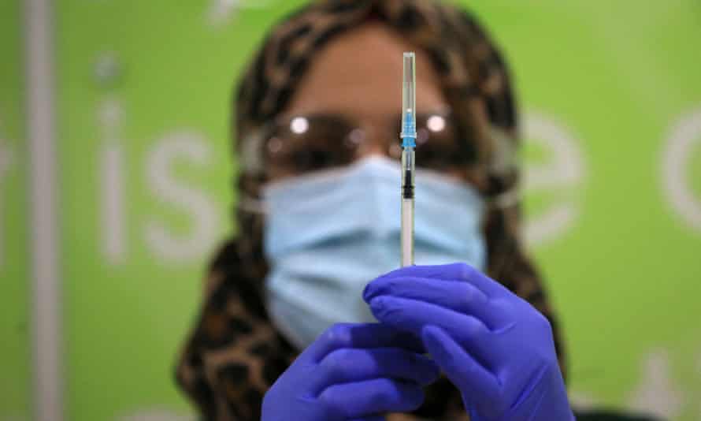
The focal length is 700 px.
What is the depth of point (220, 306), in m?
0.50
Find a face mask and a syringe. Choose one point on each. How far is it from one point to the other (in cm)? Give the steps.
Face mask: pixel (356, 239), depth ≈ 42.7 cm
Syringe: pixel (407, 156), depth ≈ 32.0 cm
Gap in the image plane ≈ 4.8 cm
Depth gap = 42.7 − 32.0 = 10.7 cm
Straight-line distance = √(gap in the image plane² + depth gap²) = √(4.8² + 10.7²) = 11.7 cm
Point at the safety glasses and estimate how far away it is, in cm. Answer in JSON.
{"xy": [351, 143], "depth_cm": 44.5}
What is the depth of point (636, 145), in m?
0.54
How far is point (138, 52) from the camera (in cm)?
54.7
